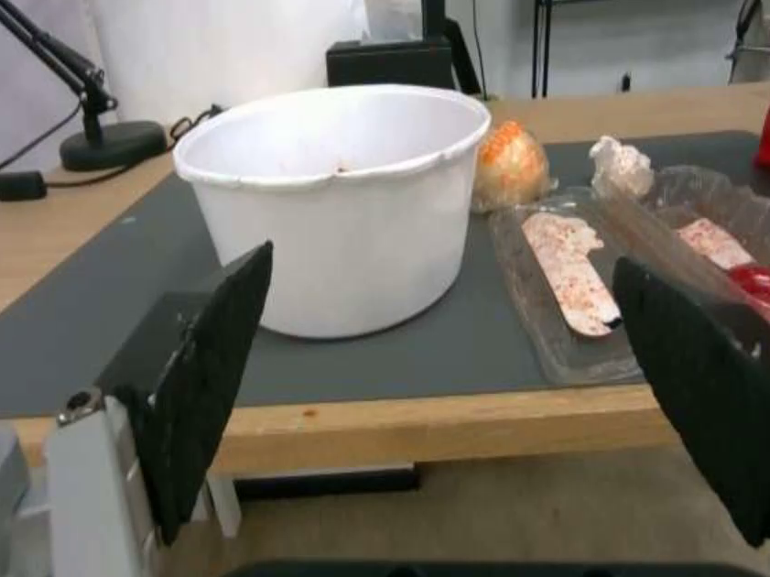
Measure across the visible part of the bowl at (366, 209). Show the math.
Real size ≈ 17.1 cm
Edge pixels: (206, 224), (470, 200)
Size in pixels = sqrt((470 - 206)^2 + (224 - 200)^2) = 265 px
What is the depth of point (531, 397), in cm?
24.8
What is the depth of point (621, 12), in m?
2.933
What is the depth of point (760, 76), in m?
1.830
